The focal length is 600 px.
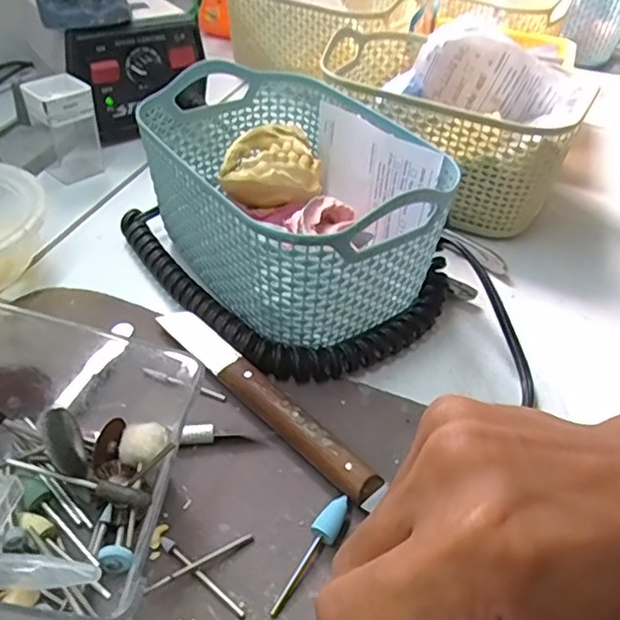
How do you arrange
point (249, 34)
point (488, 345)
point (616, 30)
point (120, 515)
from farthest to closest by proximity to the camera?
1. point (616, 30)
2. point (249, 34)
3. point (488, 345)
4. point (120, 515)

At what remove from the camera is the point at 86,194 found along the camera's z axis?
16.21 inches

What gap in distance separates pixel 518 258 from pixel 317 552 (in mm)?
229

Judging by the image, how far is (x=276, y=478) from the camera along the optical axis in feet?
0.828

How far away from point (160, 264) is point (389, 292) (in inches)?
5.16

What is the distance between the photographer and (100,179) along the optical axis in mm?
422

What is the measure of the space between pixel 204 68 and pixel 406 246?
16.4cm

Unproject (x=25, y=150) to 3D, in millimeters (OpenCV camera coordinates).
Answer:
(-207, -116, 436)

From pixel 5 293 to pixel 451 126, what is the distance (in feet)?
0.886

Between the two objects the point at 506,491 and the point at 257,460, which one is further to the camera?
the point at 257,460

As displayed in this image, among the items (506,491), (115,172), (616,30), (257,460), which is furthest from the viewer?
(616,30)

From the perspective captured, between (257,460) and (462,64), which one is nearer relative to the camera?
(257,460)

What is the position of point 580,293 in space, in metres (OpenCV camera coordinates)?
(0.164, -0.010, 0.364)

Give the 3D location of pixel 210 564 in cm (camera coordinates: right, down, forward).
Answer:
(-3.7, 9.4, 22.2)

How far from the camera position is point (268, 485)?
0.819ft

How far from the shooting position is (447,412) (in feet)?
0.575

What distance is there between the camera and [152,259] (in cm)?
34.4

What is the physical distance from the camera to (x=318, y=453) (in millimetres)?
250

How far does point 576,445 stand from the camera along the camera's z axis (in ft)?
0.565

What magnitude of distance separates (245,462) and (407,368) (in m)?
0.100

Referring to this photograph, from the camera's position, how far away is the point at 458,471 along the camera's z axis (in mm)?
153

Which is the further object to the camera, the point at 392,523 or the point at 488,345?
the point at 488,345
